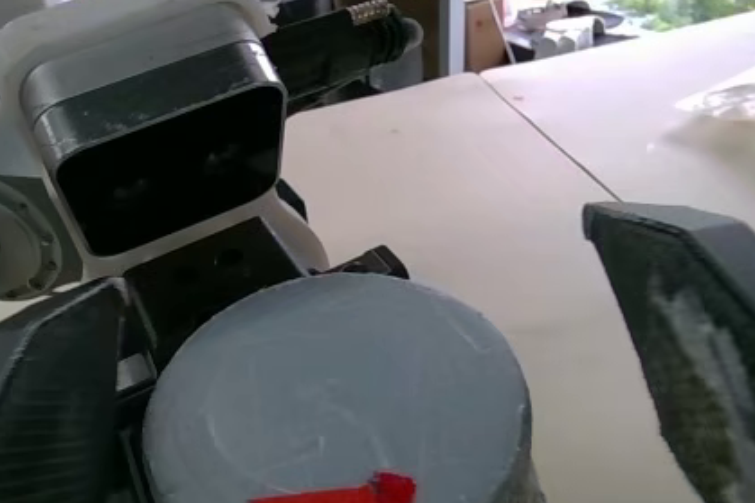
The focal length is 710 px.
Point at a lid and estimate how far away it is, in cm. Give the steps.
Pixel: (337, 424)
Endpoints: (147, 466), (528, 418)
Span in the image = sqrt((528 - 147)^2 + (466 - 418)^2) = 384 px
Physical span: about 4.6 cm
Depth = focal length * physical span / span in the image = 710 * 4.6 / 384 = 8.5 cm
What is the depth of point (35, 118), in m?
0.111
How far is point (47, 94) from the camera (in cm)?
10.9
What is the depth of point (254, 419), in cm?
9.0
